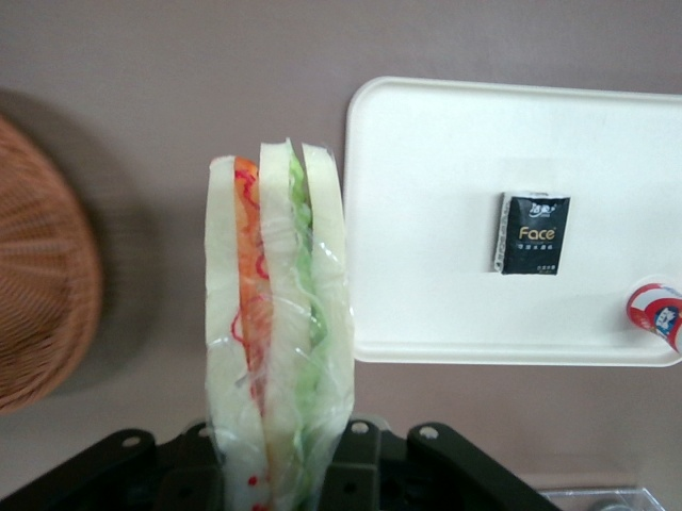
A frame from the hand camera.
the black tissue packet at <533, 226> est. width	0.054 meters
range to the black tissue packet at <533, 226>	0.363 meters
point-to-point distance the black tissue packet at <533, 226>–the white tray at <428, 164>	0.107 meters
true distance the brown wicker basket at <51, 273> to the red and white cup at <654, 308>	0.562 meters
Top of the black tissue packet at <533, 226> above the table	0.030 meters
